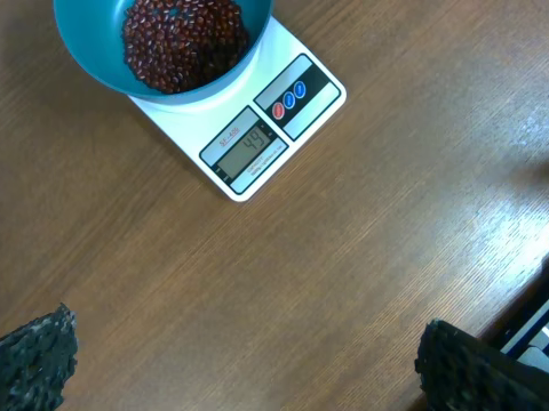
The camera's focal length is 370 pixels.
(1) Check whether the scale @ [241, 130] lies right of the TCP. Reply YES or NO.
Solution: NO
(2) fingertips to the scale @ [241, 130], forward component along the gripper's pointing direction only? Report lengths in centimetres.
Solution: approx. 27.6 cm
